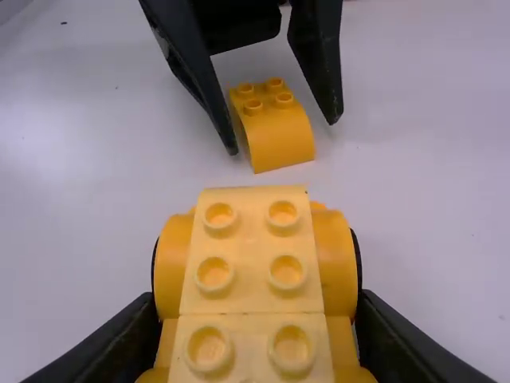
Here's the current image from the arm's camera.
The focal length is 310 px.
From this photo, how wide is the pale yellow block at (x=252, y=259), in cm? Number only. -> 3.1
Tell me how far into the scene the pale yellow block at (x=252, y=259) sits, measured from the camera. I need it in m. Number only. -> 0.075
